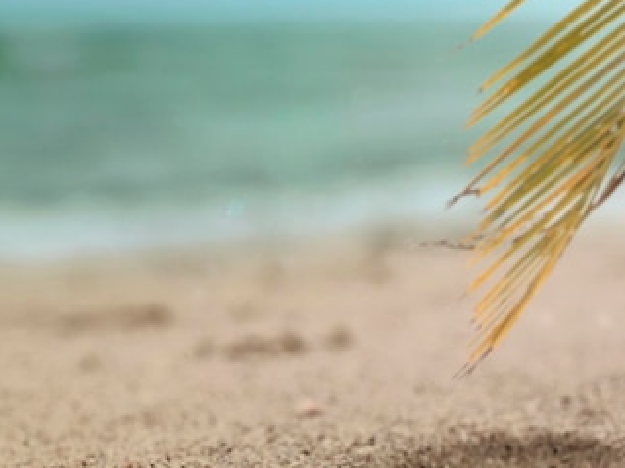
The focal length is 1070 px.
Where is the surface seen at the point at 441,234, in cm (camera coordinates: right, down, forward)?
(65, 0, 549)

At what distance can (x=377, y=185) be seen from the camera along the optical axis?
7.79 metres

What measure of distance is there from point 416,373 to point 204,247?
10.4 feet

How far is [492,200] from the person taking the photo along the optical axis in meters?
1.36

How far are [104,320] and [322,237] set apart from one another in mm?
2271

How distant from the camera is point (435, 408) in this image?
2069mm

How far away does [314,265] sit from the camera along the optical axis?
4.85m

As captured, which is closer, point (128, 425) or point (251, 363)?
point (128, 425)

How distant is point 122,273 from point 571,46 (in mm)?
3778

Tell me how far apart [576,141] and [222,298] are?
2.78 metres

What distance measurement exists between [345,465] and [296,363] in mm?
926

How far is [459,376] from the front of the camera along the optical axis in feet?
7.58

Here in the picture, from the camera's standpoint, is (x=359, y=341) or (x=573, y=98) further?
(x=359, y=341)

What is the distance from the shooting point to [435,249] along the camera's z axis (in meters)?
5.15

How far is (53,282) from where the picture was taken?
4.66 m

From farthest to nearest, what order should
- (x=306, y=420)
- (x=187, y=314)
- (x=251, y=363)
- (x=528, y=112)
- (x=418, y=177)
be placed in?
(x=418, y=177) > (x=187, y=314) > (x=251, y=363) > (x=306, y=420) > (x=528, y=112)

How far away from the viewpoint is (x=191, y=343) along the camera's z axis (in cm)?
306

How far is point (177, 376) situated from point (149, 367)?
0.19 m

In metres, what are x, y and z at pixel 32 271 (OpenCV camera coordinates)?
(-1.33, 0.18, 4.99)

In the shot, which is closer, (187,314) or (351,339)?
(351,339)

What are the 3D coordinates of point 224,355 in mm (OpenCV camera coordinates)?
(-234, 323, 2832)

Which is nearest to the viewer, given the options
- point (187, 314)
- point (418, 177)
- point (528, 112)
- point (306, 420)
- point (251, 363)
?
point (528, 112)

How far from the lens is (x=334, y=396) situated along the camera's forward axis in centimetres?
222
